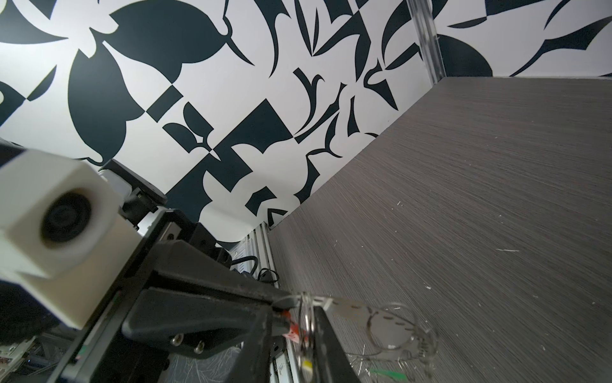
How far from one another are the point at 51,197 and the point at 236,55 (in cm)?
58.2

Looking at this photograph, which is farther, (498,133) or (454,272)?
(498,133)

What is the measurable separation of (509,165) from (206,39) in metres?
0.680

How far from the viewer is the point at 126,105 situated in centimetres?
53.4

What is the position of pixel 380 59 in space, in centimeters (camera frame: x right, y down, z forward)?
(26.8, -37.8, 64.5)

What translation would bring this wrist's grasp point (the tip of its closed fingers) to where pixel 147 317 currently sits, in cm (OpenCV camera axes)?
(-7.4, 1.0, 1.7)

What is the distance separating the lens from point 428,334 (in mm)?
300

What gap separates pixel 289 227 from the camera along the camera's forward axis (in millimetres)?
656

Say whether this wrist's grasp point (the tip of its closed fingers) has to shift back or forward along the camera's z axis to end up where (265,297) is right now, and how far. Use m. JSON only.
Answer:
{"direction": "forward", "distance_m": 0.022}

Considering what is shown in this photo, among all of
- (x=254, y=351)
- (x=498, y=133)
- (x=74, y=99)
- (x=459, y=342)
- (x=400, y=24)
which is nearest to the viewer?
(x=254, y=351)

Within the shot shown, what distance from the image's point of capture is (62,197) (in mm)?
80

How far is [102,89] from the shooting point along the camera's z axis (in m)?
0.509

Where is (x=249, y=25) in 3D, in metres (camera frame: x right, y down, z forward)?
(-0.106, -0.390, 0.531)

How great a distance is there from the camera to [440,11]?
1.884 feet

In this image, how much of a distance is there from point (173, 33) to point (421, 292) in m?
0.709

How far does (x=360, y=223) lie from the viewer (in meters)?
0.498

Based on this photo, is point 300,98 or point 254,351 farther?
point 300,98

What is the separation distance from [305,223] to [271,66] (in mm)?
417

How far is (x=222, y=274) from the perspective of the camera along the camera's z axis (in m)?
0.125

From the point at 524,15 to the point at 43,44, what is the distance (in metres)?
1.002

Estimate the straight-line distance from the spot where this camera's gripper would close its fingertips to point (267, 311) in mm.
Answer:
13

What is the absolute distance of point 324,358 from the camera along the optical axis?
64 millimetres

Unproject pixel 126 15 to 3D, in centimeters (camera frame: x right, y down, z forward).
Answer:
(-36.1, -36.5, 46.8)

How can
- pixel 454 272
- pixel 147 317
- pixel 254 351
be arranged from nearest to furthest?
pixel 254 351 < pixel 147 317 < pixel 454 272

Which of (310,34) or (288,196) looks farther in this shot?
(288,196)

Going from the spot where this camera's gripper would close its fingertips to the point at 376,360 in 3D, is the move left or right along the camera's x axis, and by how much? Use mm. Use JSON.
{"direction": "right", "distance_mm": 127}

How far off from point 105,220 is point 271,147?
59.0cm
